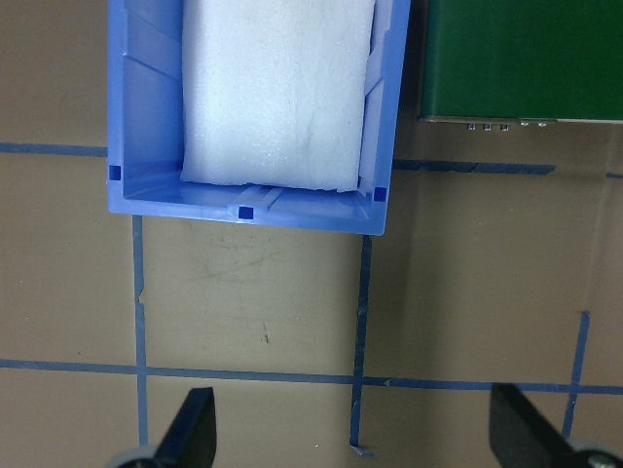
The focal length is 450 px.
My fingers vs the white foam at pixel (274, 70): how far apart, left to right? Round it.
Best guess: 5cm to the left.
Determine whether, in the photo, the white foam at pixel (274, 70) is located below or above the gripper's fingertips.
The white foam at pixel (274, 70) appears above the gripper's fingertips in the photo.
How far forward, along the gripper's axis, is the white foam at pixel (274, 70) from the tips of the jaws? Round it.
Looks like 26cm.
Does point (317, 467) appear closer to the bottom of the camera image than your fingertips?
Yes.
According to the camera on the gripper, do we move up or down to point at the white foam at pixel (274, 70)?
Go up.
